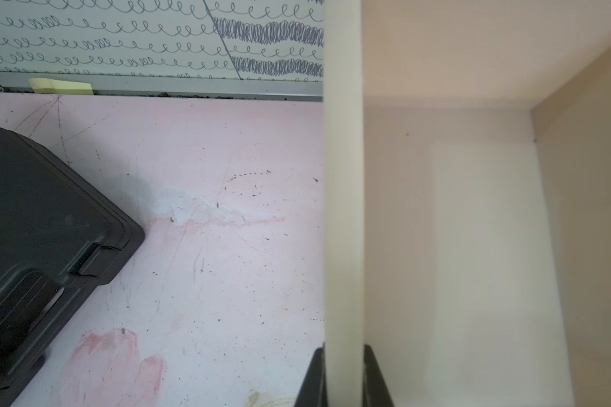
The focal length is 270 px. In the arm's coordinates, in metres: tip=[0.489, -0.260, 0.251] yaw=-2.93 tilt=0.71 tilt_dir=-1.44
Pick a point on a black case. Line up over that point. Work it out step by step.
Black case: pixel (51, 238)
Where the gripper would land: (342, 362)
Offset right in the image ~ -0.271 m
Offset up in the image ~ 0.063 m
Image right, in the arm's axes = (cos(yaw), sin(yaw)) = (cos(-2.93), sin(-2.93)) = (-0.978, -0.210)
Image up, in the arm's axes = (-sin(yaw), cos(yaw)) = (0.210, -0.978)
Move = offset right * image right + offset up * image up = -0.271 * (-0.978, -0.210) + 0.063 * (0.210, -0.978) = (0.278, -0.005) m
Target = tip + move = (0.489, -0.260) + (0.278, -0.005) = (0.767, -0.265) m
Distance to move = sqrt(0.278**2 + (-0.005)**2) = 0.278 m
Lined up before moving (within 0.02 m)? 0.278 >= 0.02, so no
